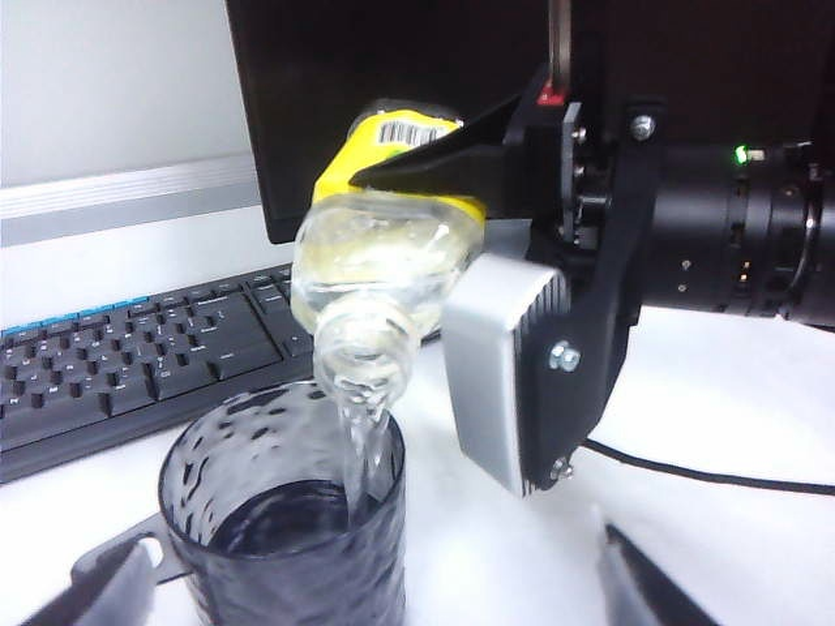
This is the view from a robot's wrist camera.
Q: If the robot was trying to centre the cup at 251,522, did its aim overshoot to the left?
A: no
Q: If I draw an arrow from the cup at 251,522 to the gripper, does it point right or left?
A: right
